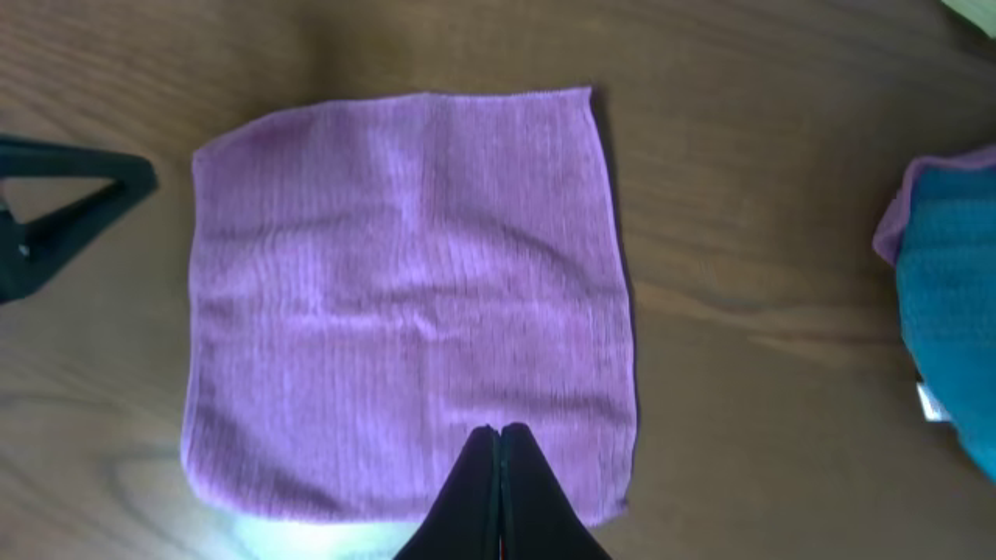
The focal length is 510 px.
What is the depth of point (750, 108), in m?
0.34
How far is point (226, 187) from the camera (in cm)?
37.0
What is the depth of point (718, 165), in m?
0.34
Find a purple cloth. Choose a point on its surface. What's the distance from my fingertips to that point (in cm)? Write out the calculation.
Where the fingertips would meet: pixel (492, 463), depth ≈ 9.5 cm
Purple cloth: pixel (410, 297), depth ≈ 35.1 cm
Forward = object depth − fingertip depth = 35.1 − 9.5 = 25.6 cm
Right of the fingertips ≈ -5.8 cm
Down from the fingertips ≈ -2.1 cm
Straight-line distance = √(forward² + right² + down²) = √(25.6² + (-5.8)² + (-2.1)²) = 26.3 cm
